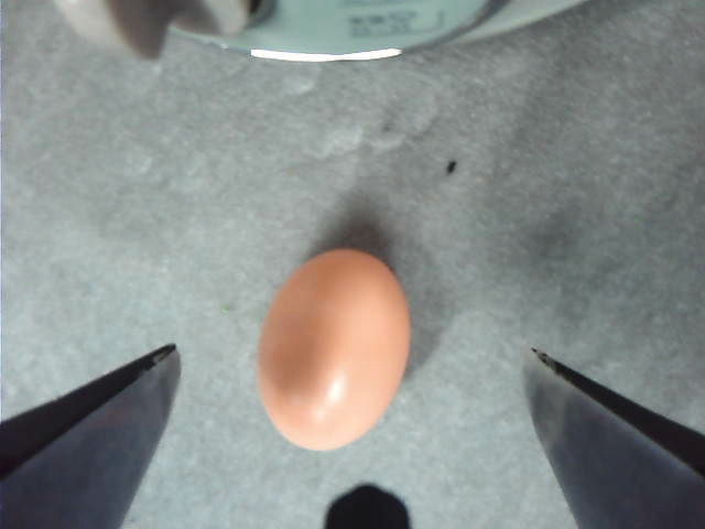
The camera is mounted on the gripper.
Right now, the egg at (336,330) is 0.01 meters from the gripper tips.
